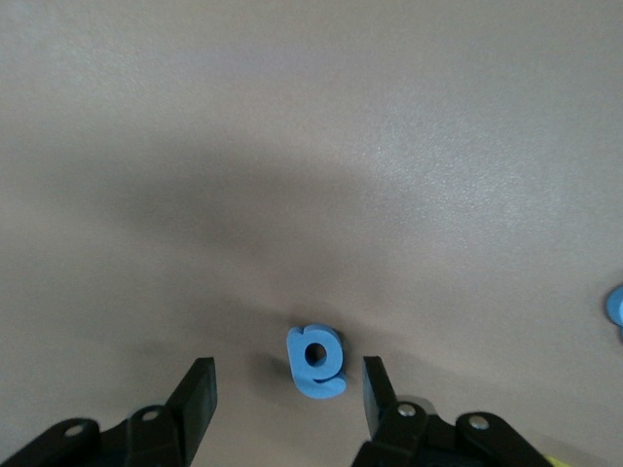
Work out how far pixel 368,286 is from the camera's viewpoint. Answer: The depth is 0.171 metres.
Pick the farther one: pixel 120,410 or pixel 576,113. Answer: The more distant is pixel 120,410.
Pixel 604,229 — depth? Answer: Roughly 0.162 metres from the viewpoint.
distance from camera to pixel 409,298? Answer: 0.170 metres.
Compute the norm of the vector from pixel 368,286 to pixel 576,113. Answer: The distance is about 0.114 metres.
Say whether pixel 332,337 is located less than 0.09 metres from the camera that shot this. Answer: nope
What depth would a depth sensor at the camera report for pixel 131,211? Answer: The depth is 0.172 metres.
